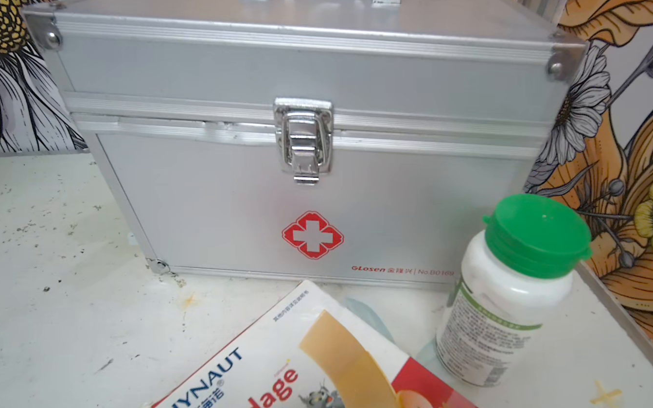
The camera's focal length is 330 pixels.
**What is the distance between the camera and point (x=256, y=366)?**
It's roughly 15.5 centimetres from the lens.

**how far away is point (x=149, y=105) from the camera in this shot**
Depth: 18.0 centimetres.

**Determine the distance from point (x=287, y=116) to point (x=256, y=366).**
Around 11.6 centimetres, point to point.

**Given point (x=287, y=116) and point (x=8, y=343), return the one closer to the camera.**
Point (x=287, y=116) sits closer.

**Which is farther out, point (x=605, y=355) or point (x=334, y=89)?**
Point (x=605, y=355) sits farther back.

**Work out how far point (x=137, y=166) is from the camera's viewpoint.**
Depth: 20.2 centimetres.

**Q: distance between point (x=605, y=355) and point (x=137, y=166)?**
The distance is about 32.2 centimetres.

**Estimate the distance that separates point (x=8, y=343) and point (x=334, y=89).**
25.5 centimetres or so.

